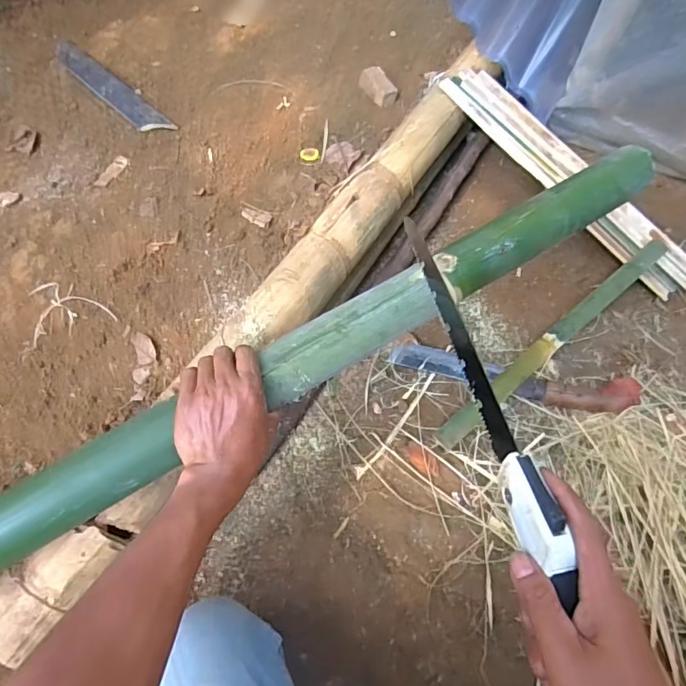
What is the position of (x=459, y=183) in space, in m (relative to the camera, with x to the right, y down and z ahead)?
(0.204, -0.280, 0.836)

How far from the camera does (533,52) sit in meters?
0.835

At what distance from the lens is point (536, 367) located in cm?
69.1

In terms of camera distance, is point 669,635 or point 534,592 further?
point 669,635

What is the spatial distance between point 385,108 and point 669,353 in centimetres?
59.4

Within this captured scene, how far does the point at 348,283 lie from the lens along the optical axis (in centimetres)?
71.2

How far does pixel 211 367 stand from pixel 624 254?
0.680m

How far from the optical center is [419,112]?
2.482 feet

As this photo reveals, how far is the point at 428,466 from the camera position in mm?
650

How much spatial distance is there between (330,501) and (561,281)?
1.682 feet

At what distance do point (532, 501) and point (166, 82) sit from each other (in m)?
0.881

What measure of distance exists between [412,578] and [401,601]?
0.096 feet

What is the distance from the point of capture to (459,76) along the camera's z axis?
77.3 cm

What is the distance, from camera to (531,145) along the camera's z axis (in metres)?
0.761

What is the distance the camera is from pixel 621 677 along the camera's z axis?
0.262 m

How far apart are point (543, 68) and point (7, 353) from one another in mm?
965

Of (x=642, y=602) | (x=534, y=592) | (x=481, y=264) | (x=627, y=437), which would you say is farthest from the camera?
(x=627, y=437)

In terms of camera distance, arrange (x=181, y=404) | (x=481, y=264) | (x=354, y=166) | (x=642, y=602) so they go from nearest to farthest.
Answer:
1. (x=181, y=404)
2. (x=481, y=264)
3. (x=642, y=602)
4. (x=354, y=166)

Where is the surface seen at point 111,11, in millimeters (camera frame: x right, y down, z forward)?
(-446, -637, 915)

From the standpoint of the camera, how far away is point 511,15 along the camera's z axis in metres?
0.819

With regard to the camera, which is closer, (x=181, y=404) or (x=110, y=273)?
(x=181, y=404)

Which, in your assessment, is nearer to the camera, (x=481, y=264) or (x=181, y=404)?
(x=181, y=404)

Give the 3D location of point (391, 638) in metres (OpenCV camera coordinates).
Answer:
(0.057, 0.351, 0.564)
